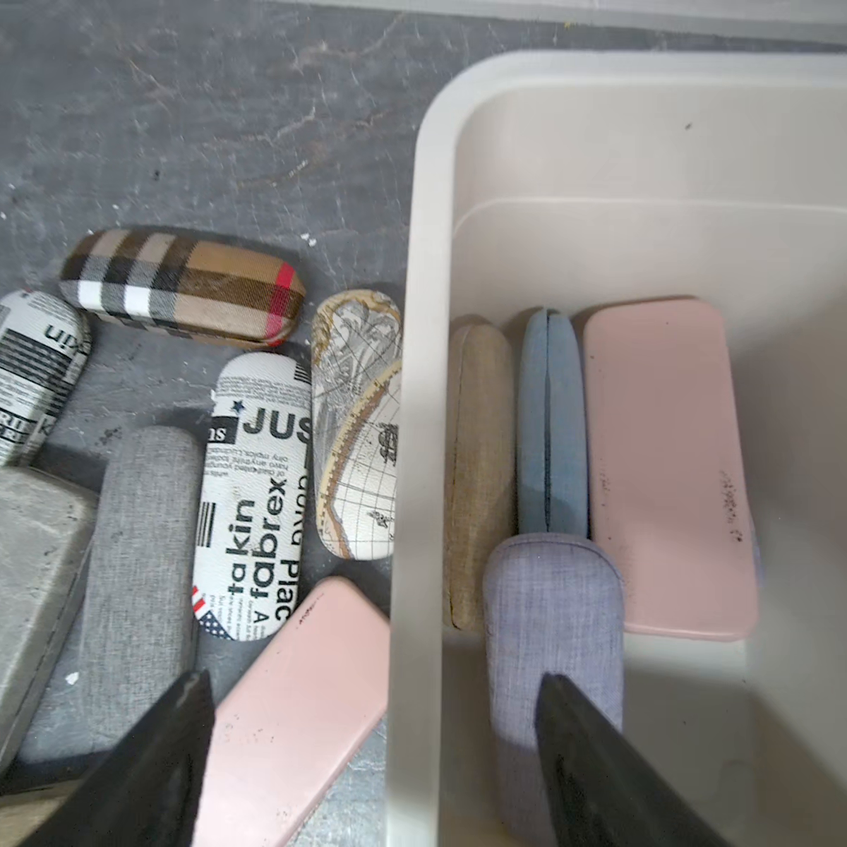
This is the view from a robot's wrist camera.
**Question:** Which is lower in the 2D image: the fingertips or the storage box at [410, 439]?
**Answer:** The fingertips.

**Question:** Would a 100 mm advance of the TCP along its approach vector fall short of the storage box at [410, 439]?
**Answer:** No.

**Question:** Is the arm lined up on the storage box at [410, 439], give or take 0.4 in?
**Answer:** No.

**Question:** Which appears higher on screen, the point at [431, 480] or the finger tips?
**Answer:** The point at [431, 480].

